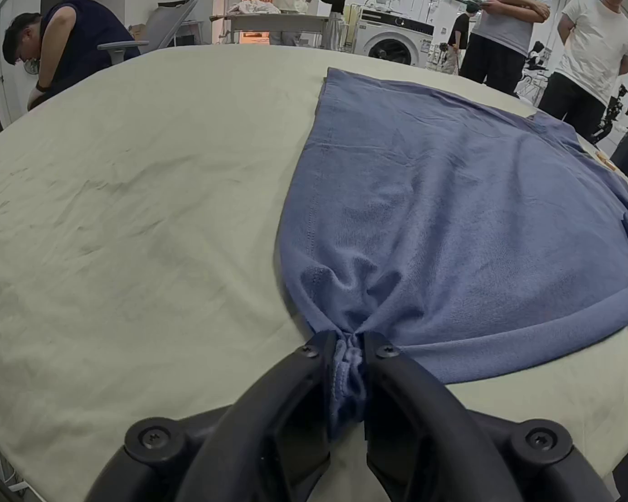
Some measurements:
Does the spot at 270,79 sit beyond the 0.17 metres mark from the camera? yes
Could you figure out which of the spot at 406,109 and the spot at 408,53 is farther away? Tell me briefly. Looks like the spot at 408,53.
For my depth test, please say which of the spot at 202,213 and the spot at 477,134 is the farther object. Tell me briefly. The spot at 477,134 sits farther back.
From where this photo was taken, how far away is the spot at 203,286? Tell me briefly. I'd estimate 0.124 metres.
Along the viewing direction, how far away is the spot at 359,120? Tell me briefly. It's roughly 0.258 metres from the lens.
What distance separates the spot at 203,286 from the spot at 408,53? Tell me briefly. They're about 2.217 metres apart.
